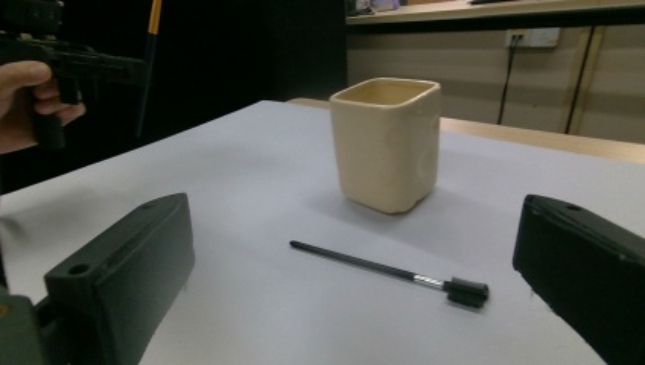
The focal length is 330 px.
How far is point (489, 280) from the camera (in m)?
0.237
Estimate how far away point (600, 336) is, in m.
0.063
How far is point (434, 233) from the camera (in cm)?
29.0
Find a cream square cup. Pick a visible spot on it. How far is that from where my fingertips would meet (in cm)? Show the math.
Where the fingertips would meet: pixel (348, 201), depth ≈ 11.2 cm
Cream square cup: pixel (385, 110), depth ≈ 26.2 cm
Ahead = object depth - fingertip depth = 26.2 - 11.2 = 15.0 cm
Right of the fingertips ≈ 4.2 cm
Down from the fingertips ≈ -6.3 cm
Straight-line distance = √(ahead² + right² + down²) = √(15.0² + 4.2² + (-6.3)²) = 16.8 cm
